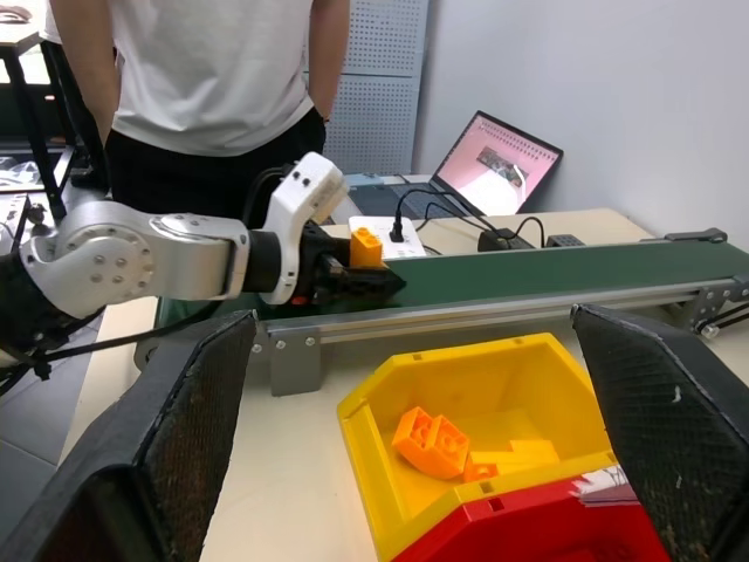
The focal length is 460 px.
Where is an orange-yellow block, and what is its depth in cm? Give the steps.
Location: (430, 441)
Edges: (397, 430), (465, 457)
Size in pixels = sqrt((465 - 397)^2 + (457 - 430)^2) = 73 px
True size: about 5.3 cm
Distance from the camera = focal length * true size / size in pixels = 460 * 5.3 / 73 = 33.4 cm
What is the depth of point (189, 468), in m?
0.068
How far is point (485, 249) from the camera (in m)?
0.650
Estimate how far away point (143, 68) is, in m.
0.745
